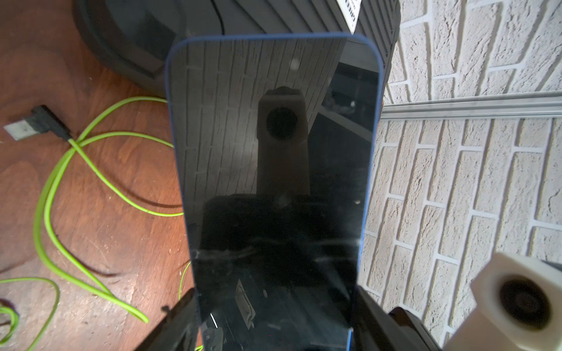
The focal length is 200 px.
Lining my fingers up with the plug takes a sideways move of 13 cm to the left.
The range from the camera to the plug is 11 cm.
